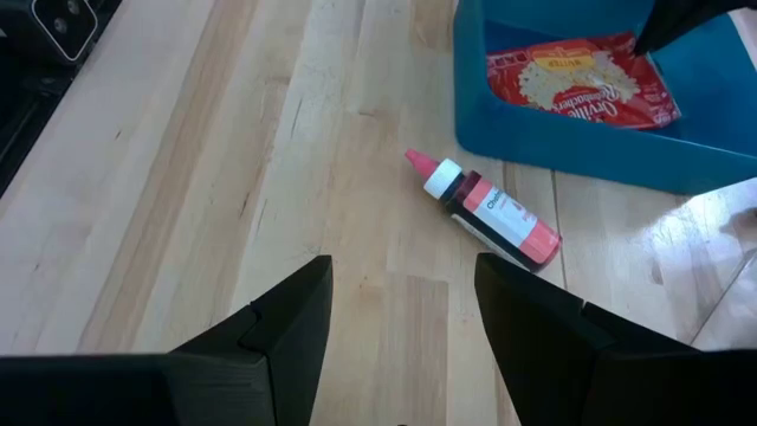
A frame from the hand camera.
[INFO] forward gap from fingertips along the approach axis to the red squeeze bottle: 13.9 cm.
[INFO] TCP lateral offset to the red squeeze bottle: Right 5.7 cm.
